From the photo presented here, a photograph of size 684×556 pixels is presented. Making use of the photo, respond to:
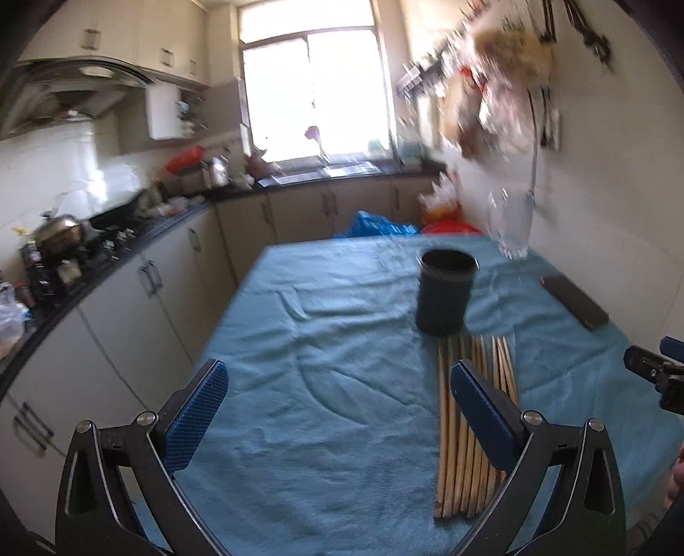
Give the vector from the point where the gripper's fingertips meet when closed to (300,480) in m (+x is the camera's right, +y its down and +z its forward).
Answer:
(-0.035, 0.141, 0.057)

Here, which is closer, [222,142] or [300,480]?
[300,480]

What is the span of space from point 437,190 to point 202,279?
1.334 meters

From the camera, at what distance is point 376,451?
21.0 centimetres

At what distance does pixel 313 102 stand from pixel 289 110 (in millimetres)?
198

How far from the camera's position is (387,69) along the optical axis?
1466 millimetres

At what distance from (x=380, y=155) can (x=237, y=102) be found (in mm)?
1229

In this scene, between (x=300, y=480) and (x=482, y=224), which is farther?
(x=482, y=224)

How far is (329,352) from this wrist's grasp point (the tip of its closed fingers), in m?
0.212

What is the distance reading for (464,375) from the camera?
9.3cm

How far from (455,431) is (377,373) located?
117 mm

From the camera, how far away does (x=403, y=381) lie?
28.3 cm

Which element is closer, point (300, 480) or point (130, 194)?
point (300, 480)

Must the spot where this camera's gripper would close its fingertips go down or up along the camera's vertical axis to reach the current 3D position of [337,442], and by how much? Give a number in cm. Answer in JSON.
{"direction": "down", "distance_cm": 11.8}

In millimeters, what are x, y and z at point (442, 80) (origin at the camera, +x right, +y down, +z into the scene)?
(558, -1112, 1027)

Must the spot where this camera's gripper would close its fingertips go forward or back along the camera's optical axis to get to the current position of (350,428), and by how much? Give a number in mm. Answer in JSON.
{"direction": "forward", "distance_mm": 105}

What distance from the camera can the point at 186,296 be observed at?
1144mm

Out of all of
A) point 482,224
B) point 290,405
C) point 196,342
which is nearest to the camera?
point 290,405

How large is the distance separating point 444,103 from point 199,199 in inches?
57.36

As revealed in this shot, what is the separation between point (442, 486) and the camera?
0.167 metres

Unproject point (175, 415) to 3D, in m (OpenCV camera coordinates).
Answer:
(-0.054, 0.043, 0.066)

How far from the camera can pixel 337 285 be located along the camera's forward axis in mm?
485

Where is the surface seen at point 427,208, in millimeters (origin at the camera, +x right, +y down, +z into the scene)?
(452, -399, 1273)

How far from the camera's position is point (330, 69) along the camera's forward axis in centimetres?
155.0

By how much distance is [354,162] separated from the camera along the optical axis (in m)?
1.844

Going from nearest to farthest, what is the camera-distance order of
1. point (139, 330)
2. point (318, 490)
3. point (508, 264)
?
point (318, 490) → point (508, 264) → point (139, 330)

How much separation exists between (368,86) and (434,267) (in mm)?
1993
